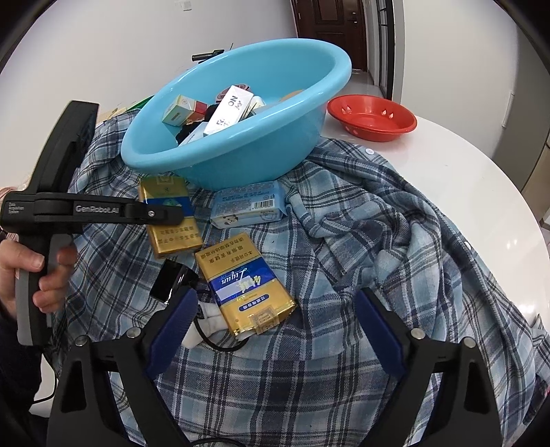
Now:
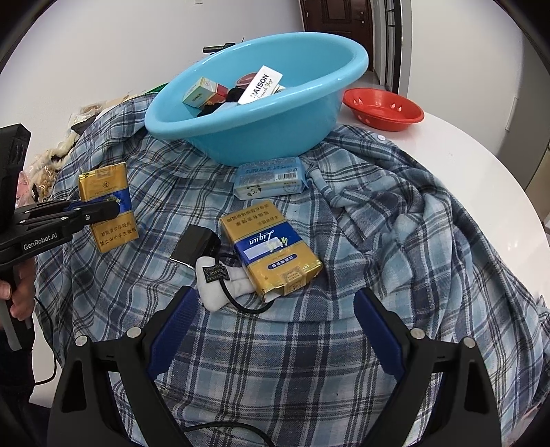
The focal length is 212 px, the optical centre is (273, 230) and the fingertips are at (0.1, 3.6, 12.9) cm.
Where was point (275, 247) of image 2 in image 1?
[247, 287]
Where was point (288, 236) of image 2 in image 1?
[261, 274]
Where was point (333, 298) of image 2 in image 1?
[308, 337]
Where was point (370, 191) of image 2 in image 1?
[352, 221]
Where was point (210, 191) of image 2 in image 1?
[189, 217]
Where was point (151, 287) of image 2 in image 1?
[136, 319]
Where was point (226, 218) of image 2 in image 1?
[200, 254]
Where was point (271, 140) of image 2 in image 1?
[249, 165]
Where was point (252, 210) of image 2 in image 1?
[226, 245]
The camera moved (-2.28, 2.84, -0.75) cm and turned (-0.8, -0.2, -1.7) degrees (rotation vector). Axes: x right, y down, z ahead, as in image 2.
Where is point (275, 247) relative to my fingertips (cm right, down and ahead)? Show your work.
In image 1: (247, 287)
Lens distortion: small
Without the rotation = (247, 287) rotated by (0.8, 0.2, 1.7) degrees = (246, 283)
Disparity in y = 283 − 247 = 36 px
Pixels from centre = 283 − 230 = 53 px
Depth = (focal length × move down − pixels from centre × move ahead) ÷ disparity = (212 × 2.84 − 53 × (-0.75)) ÷ 36 = (602.08 − (-39.75)) ÷ 36 = 641.83 ÷ 36 = 17.8 cm
Right of the camera = (x − centre x) × depth ÷ focal length = (275 − 273) × 17.8 ÷ 212 = 0.2 cm
Down from the camera = (y − centre y) × depth ÷ focal length = (247 − 230) × 17.8 ÷ 212 = 1.4 cm
Offset = (right, down, depth) − fingertips = (0.2, 1.4, 17.8) − (0.1, 3.6, 12.9) = (0.1, -2.2, 4.9) cm
Is that point where the fingertips would close? no
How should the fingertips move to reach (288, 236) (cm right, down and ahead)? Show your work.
In image 1: (261, 274)
Lens distortion: small
Without the rotation = (261, 274) rotated by (0.8, 0.2, 1.7) degrees = (261, 271)
Disparity in y = 271 − 236 = 35 px
Pixels from centre = 271 − 230 = 41 px
Depth = (focal length × move down − pixels from centre × move ahead) ÷ disparity = (212 × 2.84 − 41 × (-0.75)) ÷ 35 = (602.08 − (-30.75)) ÷ 35 = 632.83 ÷ 35 = 18.1 cm
Right of the camera = (x − centre x) × depth ÷ focal length = (288 − 273) × 18.1 ÷ 212 = 1.3 cm
Down from the camera = (y − centre y) × depth ÷ focal length = (236 − 230) × 18.1 ÷ 212 = 0.5 cm
Offset = (right, down, depth) − fingertips = (1.3, 0.5, 18.1) − (0.1, 3.6, 12.9) = (1.2, -3.1, 5.2) cm
Is that point where the fingertips would close? no
